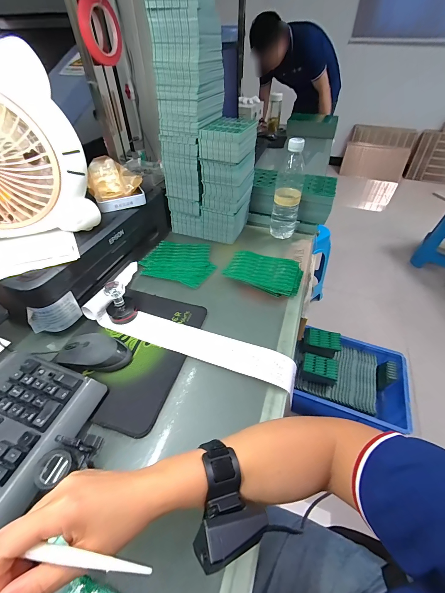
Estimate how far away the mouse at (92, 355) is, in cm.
42.6
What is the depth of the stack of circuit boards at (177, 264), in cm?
62.9
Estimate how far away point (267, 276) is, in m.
0.564
